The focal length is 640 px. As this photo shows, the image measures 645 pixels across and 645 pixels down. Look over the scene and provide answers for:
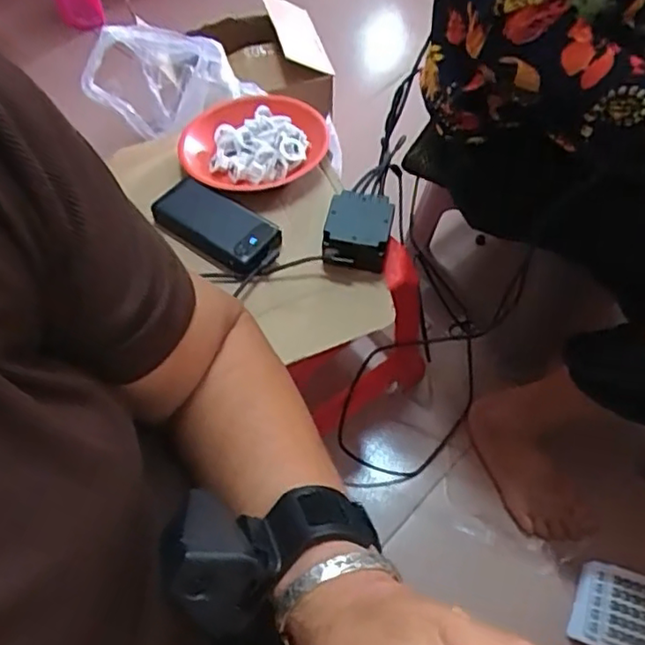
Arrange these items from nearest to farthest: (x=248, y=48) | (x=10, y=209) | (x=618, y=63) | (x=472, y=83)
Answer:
1. (x=10, y=209)
2. (x=618, y=63)
3. (x=472, y=83)
4. (x=248, y=48)

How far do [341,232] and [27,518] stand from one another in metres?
0.528

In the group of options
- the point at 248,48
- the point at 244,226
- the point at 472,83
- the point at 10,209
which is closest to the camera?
the point at 10,209

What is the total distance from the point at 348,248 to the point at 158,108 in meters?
0.438

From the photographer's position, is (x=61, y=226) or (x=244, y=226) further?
(x=244, y=226)

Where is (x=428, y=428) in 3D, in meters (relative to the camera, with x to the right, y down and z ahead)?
(0.153, 0.153, 0.916)

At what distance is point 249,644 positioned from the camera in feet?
1.168

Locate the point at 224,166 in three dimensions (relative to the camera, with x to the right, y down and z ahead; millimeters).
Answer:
(-123, -196, 799)

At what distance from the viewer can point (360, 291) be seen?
728 mm

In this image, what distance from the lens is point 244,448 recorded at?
317 mm

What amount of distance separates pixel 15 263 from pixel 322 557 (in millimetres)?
160

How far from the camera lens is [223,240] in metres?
0.731

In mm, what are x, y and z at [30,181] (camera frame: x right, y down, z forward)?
(-103, -50, 224)

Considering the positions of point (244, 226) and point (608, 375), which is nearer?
point (608, 375)

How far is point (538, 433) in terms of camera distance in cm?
83.6

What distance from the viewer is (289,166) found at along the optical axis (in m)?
0.794

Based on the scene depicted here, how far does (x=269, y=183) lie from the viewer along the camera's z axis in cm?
76.9

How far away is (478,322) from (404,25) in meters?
0.821

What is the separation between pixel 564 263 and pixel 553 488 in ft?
1.082

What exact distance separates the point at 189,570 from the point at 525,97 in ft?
1.656

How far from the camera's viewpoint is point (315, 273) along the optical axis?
737mm

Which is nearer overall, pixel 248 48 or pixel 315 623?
pixel 315 623

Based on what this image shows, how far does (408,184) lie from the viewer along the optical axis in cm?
85.5
